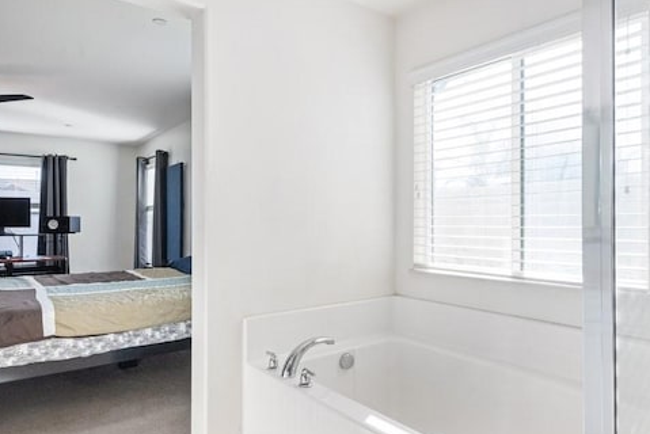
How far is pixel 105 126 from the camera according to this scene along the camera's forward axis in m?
6.28

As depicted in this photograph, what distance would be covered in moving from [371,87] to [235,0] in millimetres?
926

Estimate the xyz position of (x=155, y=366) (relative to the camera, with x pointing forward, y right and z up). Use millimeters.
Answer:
(3849, -1388, -1231)

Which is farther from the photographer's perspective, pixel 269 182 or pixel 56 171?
pixel 56 171

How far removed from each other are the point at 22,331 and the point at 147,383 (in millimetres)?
1032

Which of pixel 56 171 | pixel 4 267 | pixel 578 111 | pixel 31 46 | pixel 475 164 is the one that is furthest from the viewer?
pixel 56 171

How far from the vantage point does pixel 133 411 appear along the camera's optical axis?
2.93 metres

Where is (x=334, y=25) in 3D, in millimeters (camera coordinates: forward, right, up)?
(2619, 54, 1054)

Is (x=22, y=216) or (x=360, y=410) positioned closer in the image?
(x=360, y=410)

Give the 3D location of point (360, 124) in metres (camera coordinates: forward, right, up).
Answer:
(2.74, 0.21, 0.54)

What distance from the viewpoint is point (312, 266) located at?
2.51 m

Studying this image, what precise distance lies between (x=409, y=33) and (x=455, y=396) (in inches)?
82.0

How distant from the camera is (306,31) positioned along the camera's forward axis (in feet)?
8.17

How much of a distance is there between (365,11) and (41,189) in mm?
5941

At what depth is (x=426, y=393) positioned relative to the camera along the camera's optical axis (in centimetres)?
248

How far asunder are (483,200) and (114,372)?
3094 millimetres

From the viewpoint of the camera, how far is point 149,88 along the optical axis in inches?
179

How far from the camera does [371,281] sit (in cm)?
279

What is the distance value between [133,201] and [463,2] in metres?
6.37

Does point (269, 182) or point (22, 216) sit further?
point (22, 216)

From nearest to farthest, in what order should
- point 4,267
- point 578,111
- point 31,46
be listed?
point 578,111, point 31,46, point 4,267

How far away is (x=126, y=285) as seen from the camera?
365 centimetres

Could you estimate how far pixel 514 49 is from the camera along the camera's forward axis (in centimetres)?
225
